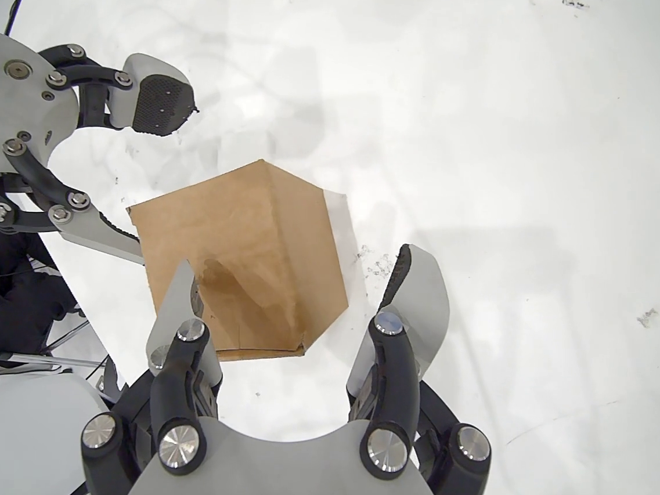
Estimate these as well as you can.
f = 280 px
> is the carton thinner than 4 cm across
No
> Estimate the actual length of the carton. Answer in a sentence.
I'd guess 12.2 cm.
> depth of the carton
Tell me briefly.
Approximately 12.0 cm.
